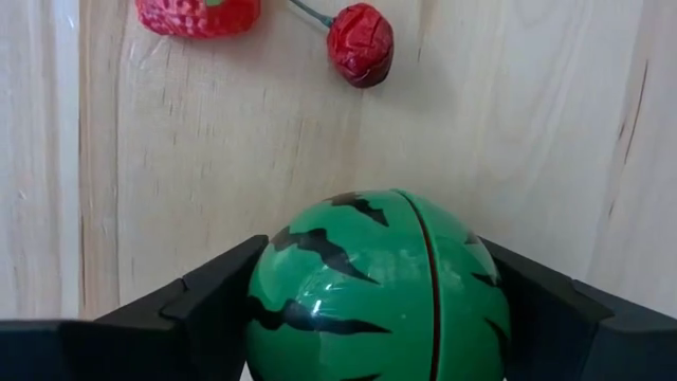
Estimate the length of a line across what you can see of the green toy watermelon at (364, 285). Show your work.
True size ≈ 5.3 cm
Endpoints: (250, 285), (499, 285)
Size in the image = 499 - 250 = 249 px
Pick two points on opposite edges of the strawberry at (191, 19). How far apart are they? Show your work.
True size ≈ 3.0 cm
Endpoints: (140, 19), (256, 19)
Size in the image = 256 - 140 = 116 px
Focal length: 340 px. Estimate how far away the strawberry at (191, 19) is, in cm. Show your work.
Distance = focal length * true size / size in the image = 340 * 3.0 / 116 = 8.8 cm
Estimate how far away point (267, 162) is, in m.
0.107
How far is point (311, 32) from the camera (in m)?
0.102
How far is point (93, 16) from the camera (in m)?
0.099
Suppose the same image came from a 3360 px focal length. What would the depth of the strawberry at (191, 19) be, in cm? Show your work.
Distance = focal length * true size / size in the image = 3360 * 3.0 / 116 = 86.9 cm
